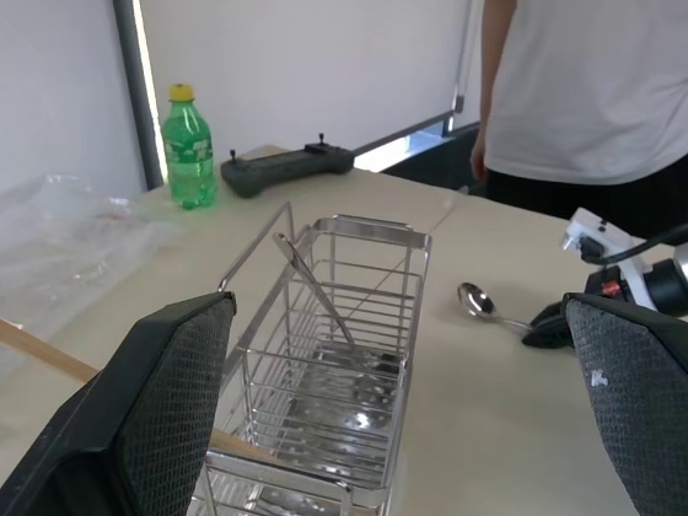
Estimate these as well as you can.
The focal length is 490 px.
Q: I'd like the distance from the camera to pixel (x=177, y=195). I need it in cm.
A: 67.8 centimetres
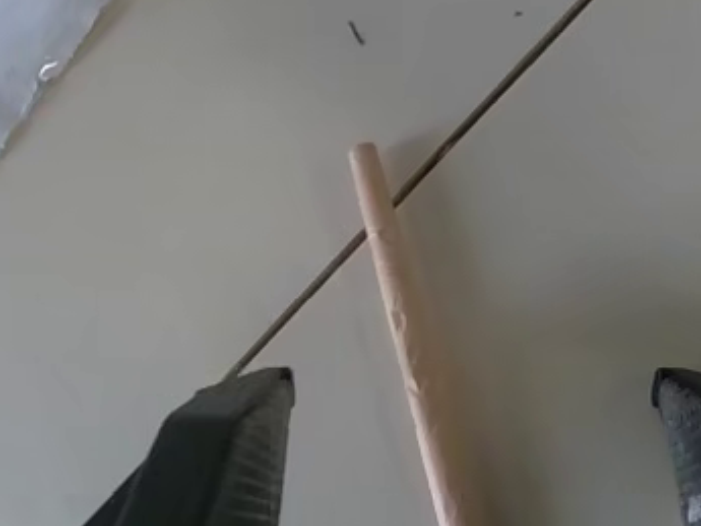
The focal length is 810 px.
Q: I'd like the distance from the camera to pixel (x=23, y=401). I need it in cm.
A: 14.5 centimetres
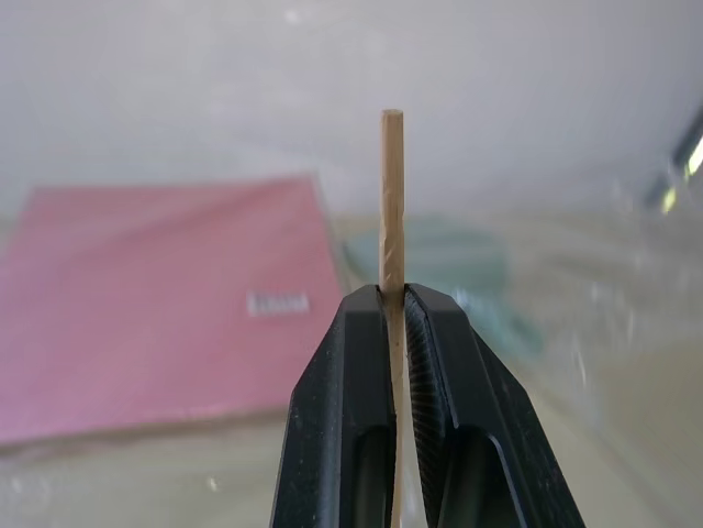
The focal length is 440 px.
Q: I'd like the distance from the camera to pixel (x=354, y=373). I need it in cm.
A: 6.4 centimetres
